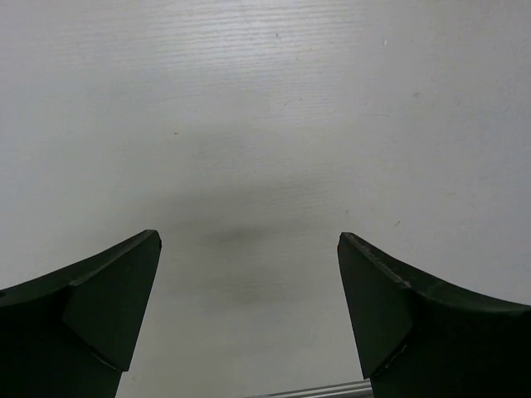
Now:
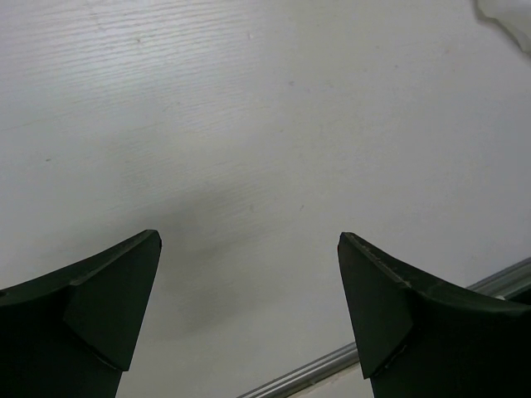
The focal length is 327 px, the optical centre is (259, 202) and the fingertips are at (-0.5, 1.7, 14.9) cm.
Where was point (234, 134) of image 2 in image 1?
[346, 137]
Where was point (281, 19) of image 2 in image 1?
[420, 28]
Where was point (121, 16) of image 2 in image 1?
[266, 11]
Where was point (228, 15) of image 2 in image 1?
[367, 18]
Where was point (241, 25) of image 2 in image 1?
[378, 30]
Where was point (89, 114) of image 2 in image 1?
[218, 97]
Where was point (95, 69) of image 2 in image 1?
[233, 57]
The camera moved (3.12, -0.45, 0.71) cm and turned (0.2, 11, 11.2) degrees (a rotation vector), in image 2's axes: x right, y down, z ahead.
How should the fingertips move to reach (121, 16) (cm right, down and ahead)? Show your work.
In image 1: (266, 11)
Lens distortion: small
With the camera's turn undone = (266, 11) rotated by (-0.2, -11, -11.2) degrees = (165, 16)
Shift in x = 165 - 121 = 44 px
Pixels from centre = 165 - 259 = -94 px
Depth = (focal length · move right - pixels from centre · move ahead) / shift = (327 · 3.12 - (-94) · 0.71) / 44 = (1020.24 - (-66.74)) / 44 = 1086.98 / 44 = 24.7 cm
Right of the camera ≈ -10.6 cm
Down from the camera ≈ -14.2 cm
Offset = (right, down, depth) - fingertips = (-10.6, -14.2, 24.7) - (-0.5, 1.7, 14.9) = (-10.1, -15.9, 9.8) cm
Between the fingers? no
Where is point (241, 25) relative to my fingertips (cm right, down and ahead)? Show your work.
In image 1: (378, 30)
Lens distortion: small
With the camera's turn undone = (378, 30) rotated by (-0.2, -11, -11.2) degrees = (278, 25)
Shift in x = 278 - 241 = 37 px
Pixels from centre = 278 - 259 = 19 px
Depth = (focal length · move right - pixels from centre · move ahead) / shift = (327 · 3.12 - 19 · 0.71) / 37 = (1020.24 - 13.49) / 37 = 1006.75 / 37 = 27.2 cm
Right of the camera = (x - centre x) · depth / focal length = (241 - 259) · 27.2 / 327 = -1.5 cm
Down from the camera = (y - centre y) · depth / focal length = (25 - 202) · 27.2 / 327 = -14.7 cm
Offset = (right, down, depth) - fingertips = (-1.5, -14.7, 27.2) - (-0.5, 1.7, 14.9) = (-1.0, -16.4, 12.3) cm
Between the fingers? no
